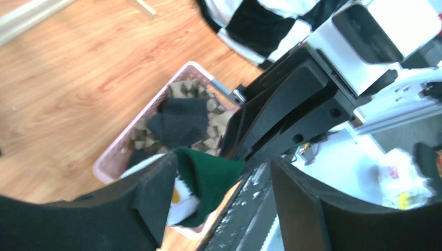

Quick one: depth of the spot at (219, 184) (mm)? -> 163 mm, roughly.
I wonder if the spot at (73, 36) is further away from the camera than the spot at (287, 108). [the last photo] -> Yes
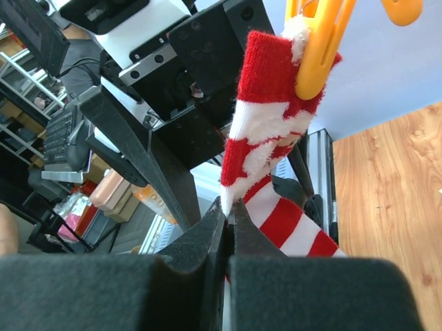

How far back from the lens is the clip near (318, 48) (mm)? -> I'd say 106 mm.
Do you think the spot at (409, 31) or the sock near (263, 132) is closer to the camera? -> The sock near (263, 132) sits closer.
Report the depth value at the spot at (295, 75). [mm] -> It's about 110 mm away.
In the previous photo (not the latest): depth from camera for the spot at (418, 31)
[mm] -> Maybe 114 mm.
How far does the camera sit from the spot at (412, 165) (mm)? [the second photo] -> The spot at (412, 165) sits about 487 mm away.
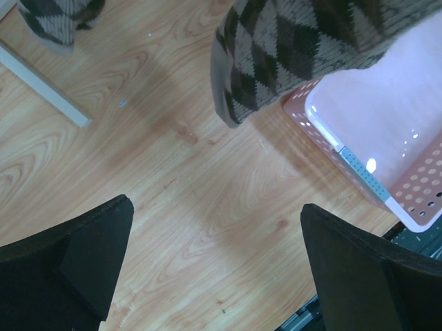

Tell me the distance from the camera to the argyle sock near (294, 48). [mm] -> Estimated at 118 mm.
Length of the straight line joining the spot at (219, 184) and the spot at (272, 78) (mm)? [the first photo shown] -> Roughly 93 mm.
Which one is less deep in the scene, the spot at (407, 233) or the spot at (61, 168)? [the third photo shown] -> The spot at (61, 168), I think.
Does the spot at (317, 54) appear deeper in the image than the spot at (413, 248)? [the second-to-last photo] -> No
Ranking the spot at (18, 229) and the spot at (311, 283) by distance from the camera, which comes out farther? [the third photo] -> The spot at (311, 283) is the more distant one.
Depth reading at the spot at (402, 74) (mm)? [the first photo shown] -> Roughly 274 mm.
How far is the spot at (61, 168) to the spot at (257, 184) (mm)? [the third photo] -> roughly 231 mm
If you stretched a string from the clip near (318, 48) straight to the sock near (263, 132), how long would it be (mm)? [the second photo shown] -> They're about 37 mm apart.
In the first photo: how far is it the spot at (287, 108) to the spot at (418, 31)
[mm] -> Estimated: 82 mm.
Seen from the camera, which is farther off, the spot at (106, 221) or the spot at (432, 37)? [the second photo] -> The spot at (106, 221), by depth.
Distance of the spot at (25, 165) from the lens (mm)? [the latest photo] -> Somewhere near 323 mm.
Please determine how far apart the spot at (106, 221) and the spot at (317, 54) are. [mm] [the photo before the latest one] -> It's about 3611 mm.
